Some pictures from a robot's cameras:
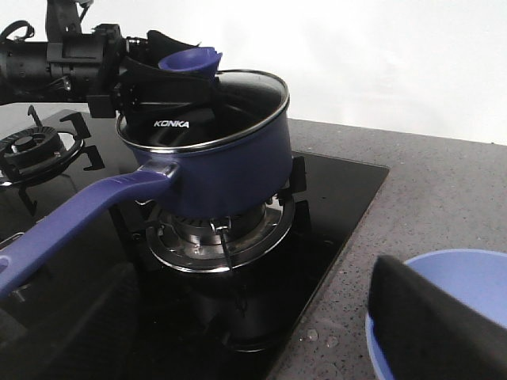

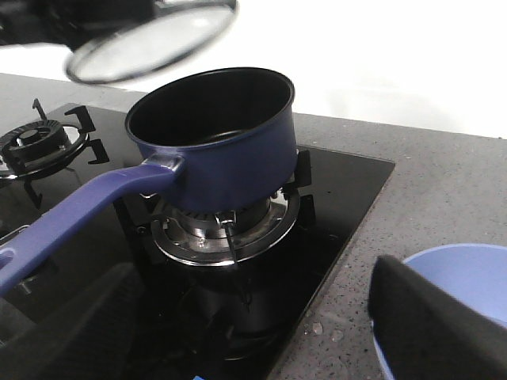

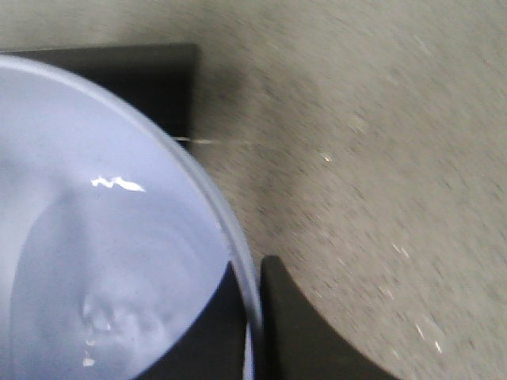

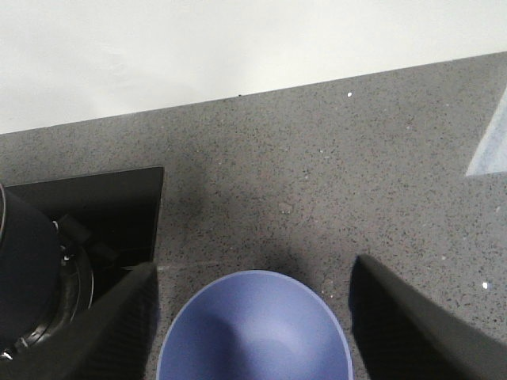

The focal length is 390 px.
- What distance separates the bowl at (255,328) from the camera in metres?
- 0.36 meters
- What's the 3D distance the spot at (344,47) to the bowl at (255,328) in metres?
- 0.35 meters
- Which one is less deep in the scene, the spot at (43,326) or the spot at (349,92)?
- the spot at (43,326)
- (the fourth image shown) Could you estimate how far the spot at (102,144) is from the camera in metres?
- 0.54 meters
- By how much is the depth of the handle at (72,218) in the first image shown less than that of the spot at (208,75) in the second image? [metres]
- 0.17 meters
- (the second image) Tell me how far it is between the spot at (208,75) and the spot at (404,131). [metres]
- 0.30 meters
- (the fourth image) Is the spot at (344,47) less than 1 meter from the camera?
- yes
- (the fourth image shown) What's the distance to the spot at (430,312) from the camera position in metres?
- 0.08 meters
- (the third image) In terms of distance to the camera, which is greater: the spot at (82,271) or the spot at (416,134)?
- the spot at (416,134)
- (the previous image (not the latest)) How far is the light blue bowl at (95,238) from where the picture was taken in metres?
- 0.17 meters
